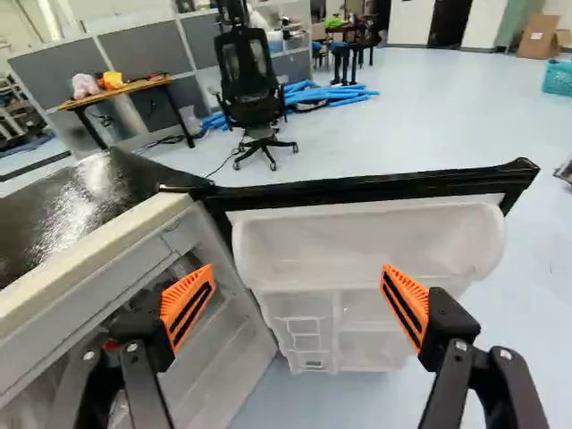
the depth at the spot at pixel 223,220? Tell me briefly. 0.35 m.
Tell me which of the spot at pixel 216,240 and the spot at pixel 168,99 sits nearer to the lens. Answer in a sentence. The nearer one is the spot at pixel 216,240.
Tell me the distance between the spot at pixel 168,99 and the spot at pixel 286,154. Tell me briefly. Somewhere around 1.70 m.
